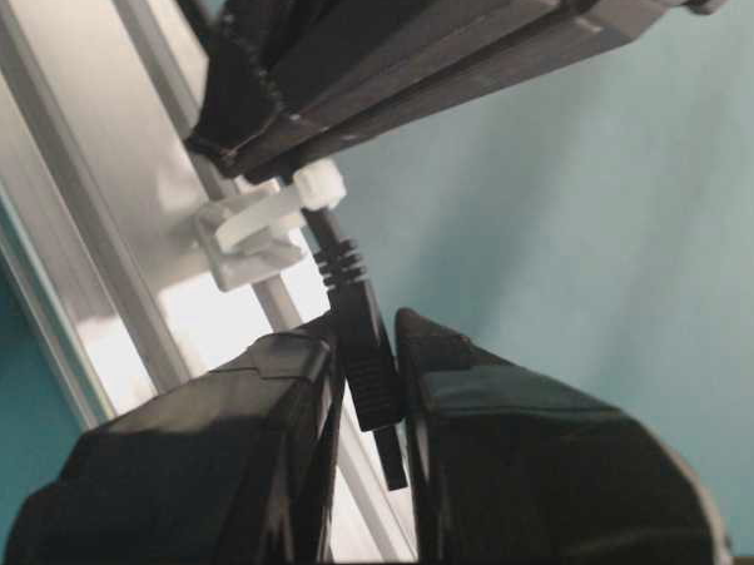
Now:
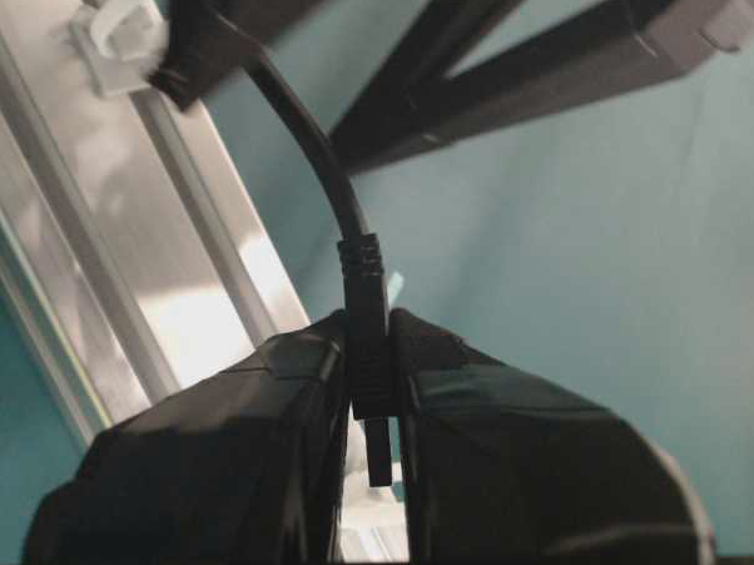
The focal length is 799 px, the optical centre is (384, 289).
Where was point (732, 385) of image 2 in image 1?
out of view
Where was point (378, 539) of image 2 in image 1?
out of view
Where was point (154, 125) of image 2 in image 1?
[281, 320]
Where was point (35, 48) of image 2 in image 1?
[161, 252]
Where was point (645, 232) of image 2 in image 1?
out of view
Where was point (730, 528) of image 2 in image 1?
out of view
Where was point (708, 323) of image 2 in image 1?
out of view
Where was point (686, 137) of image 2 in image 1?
out of view
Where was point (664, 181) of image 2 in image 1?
out of view
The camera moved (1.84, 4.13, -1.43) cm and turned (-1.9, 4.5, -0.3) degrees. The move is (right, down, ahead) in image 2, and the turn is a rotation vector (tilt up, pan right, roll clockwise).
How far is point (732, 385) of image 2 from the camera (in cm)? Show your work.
In image 1: out of view, so can't triangulate
Depth ≈ 37.1 cm
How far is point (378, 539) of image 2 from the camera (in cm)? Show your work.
In image 1: out of view, so can't triangulate
Depth ≈ 21.1 cm
